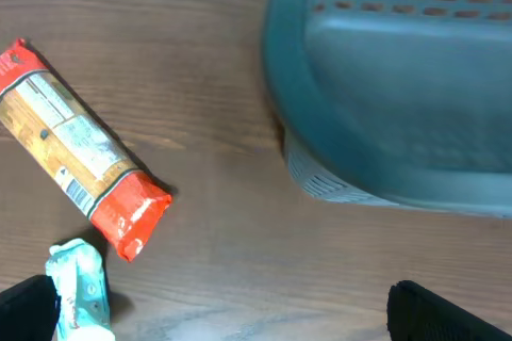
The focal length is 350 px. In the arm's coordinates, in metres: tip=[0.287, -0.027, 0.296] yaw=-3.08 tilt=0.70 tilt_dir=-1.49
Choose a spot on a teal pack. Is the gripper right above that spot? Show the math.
Teal pack: at (75, 270)
Where the gripper would land: (225, 268)
Gap right in the image ≈ -0.154 m
Gap up in the image ≈ -0.002 m
Image right, in the arm's axes = (cos(yaw), sin(yaw)) = (cos(-3.08), sin(-3.08)) = (-0.998, -0.062)
Image up, in the arm's axes = (-sin(yaw), cos(yaw)) = (0.062, -0.998)
Move = gap right * image right + gap up * image up = -0.154 * (-0.998, -0.062) + (-0.002) * (0.062, -0.998) = (0.154, 0.012) m
Goal = tip + move = (0.287, -0.027) + (0.154, 0.012) = (0.441, -0.015) m
Distance to move = sqrt(0.154^2 + 0.012^2) = 0.154 m
Lined up (within 0.02 m)? 0.154 >= 0.02, so no
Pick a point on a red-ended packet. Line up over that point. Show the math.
Red-ended packet: at (110, 189)
Where the gripper would land: (225, 268)
Gap right in the image ≈ -0.125 m
Gap up in the image ≈ 0.083 m
Image right, in the arm's axes = (cos(yaw), sin(yaw)) = (cos(-3.08), sin(-3.08)) = (-0.998, -0.062)
Image up, in the arm's axes = (-sin(yaw), cos(yaw)) = (0.062, -0.998)
Move = gap right * image right + gap up * image up = -0.125 * (-0.998, -0.062) + 0.083 * (0.062, -0.998) = (0.130, -0.075) m
Goal = tip + move = (0.287, -0.027) + (0.130, -0.075) = (0.417, -0.102) m
Distance to move = sqrt(0.130^2 + (-0.075)^2) = 0.150 m
Lined up before moving (within 0.02 m)? 0.150 >= 0.02, so no
